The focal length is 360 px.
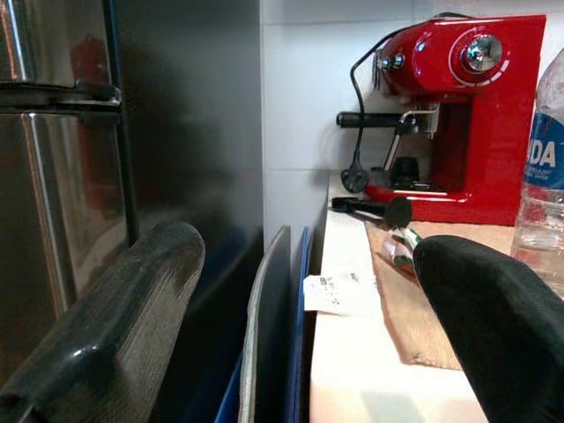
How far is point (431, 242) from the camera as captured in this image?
9.8 centimetres

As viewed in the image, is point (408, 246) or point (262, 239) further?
point (262, 239)

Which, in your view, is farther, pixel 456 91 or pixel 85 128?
pixel 456 91

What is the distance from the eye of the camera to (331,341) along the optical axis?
0.789ft

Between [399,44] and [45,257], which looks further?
[399,44]

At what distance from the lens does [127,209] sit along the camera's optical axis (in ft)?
0.785

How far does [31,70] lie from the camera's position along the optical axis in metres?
0.167

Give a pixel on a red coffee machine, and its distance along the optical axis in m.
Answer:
(459, 115), 0.554 m

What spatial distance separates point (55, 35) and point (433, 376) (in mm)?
276

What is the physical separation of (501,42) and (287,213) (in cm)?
50.1

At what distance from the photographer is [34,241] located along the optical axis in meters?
0.178

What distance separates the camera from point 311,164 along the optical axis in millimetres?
787

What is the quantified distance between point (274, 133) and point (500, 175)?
44.4cm

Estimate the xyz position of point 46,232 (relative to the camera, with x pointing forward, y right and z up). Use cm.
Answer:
(17.9, -11.9, -0.9)

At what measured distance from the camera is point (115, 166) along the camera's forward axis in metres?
0.228

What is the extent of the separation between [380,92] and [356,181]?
0.515 ft

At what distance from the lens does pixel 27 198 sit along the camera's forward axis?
17.3cm

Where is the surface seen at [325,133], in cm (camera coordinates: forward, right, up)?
(76.4, 8.8, 17.0)
